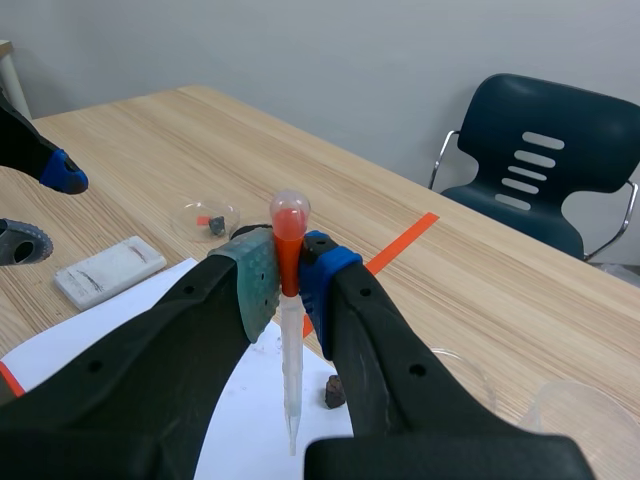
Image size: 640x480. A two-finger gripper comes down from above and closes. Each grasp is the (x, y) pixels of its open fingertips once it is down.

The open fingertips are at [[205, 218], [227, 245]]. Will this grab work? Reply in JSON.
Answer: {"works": true}

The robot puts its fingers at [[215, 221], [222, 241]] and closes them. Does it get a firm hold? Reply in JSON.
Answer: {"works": true}

